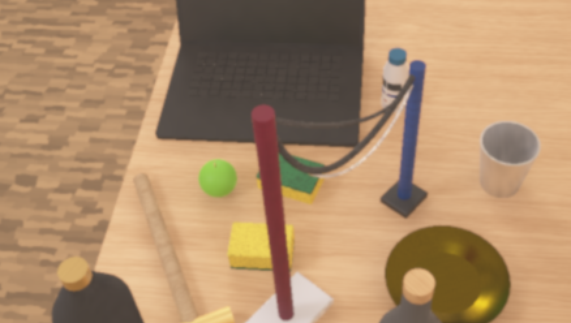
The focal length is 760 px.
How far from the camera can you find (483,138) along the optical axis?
1131 millimetres

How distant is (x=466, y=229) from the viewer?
3.650 ft

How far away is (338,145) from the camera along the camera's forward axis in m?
1.247

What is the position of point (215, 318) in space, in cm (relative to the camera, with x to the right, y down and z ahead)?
(-9.5, 21.4, 103.8)

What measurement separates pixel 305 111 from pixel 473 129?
0.283 meters

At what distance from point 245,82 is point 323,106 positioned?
15.1 centimetres

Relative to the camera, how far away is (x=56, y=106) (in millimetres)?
2510

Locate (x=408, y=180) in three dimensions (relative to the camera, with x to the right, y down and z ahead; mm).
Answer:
(182, 28, 1122)

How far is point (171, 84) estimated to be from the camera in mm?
1353

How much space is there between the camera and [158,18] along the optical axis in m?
2.766

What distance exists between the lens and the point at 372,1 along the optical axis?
148.5cm

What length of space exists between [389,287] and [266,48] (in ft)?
1.776

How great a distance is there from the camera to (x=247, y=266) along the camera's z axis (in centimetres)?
110.5

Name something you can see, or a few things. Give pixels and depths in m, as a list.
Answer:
- bottle (394,76): 1.231 m
- hammer (176,280): 1.080 m
- cup (510,150): 1.173 m
